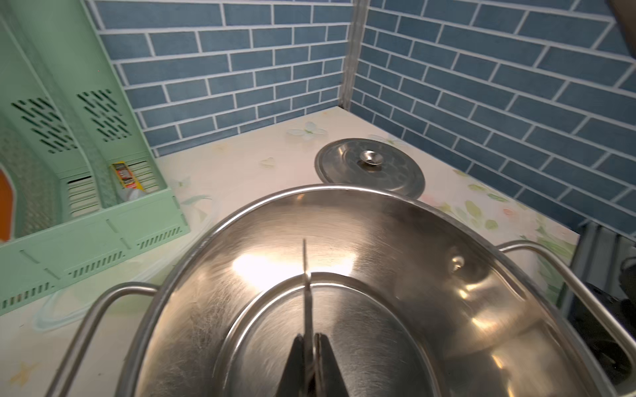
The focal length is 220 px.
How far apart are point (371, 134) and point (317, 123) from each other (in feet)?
0.545

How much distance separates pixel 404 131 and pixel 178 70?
2.030 ft

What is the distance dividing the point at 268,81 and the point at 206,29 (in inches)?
6.86

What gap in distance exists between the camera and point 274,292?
0.217 metres

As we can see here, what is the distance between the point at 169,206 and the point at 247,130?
37.8 centimetres

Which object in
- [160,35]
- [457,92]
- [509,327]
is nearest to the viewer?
[509,327]

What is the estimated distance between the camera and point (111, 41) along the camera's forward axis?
1.260 ft

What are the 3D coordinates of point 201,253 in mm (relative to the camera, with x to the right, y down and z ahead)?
(-78, 27, 160)

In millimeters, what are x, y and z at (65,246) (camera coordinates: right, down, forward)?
(-300, 37, 272)

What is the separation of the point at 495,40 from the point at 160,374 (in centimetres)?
72.3

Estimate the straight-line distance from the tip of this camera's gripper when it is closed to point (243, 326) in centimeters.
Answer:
12.5

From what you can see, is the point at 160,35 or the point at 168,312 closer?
the point at 168,312

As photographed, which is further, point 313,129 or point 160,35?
point 313,129

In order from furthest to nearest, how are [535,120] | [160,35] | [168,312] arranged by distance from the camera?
[535,120] > [160,35] > [168,312]

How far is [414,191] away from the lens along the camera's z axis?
486mm

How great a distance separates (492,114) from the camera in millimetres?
521

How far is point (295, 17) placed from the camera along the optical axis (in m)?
0.556

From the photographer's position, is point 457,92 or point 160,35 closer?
point 160,35

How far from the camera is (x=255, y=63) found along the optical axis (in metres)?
0.553

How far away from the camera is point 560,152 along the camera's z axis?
0.464 metres

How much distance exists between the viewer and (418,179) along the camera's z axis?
1.688 feet

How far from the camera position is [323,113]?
2.388ft

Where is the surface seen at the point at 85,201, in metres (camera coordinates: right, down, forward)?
(-0.403, -0.020, 0.398)

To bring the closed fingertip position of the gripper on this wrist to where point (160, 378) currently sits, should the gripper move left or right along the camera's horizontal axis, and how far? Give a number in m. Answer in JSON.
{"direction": "left", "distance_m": 0.086}

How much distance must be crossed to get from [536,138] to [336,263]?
1.853 ft

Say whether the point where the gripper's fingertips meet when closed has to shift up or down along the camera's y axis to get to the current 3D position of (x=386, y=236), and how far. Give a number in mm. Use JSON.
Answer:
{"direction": "up", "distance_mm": 29}

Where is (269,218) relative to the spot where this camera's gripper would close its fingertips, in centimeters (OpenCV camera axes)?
(-3.7, -4.6, 10.0)
